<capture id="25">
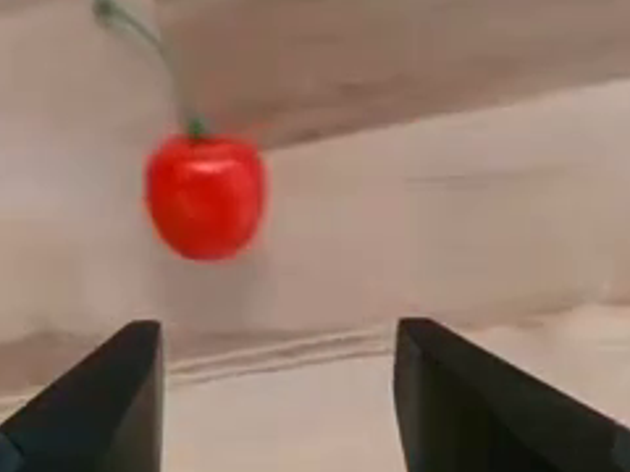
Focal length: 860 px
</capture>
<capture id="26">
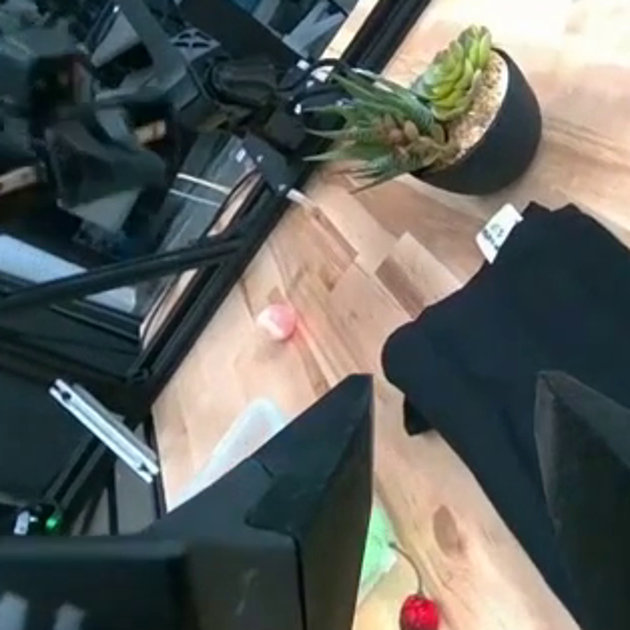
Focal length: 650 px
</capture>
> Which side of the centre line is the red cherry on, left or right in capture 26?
right
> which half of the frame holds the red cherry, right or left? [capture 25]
left
